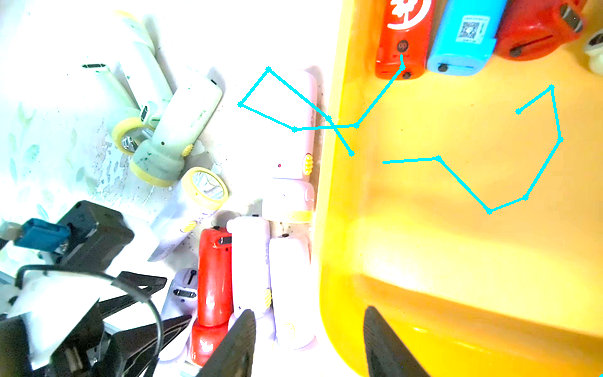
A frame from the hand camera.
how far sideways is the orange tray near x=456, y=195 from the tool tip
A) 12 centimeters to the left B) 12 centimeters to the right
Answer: B) 12 centimeters to the right
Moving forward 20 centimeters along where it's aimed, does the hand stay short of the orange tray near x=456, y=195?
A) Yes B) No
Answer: B) No
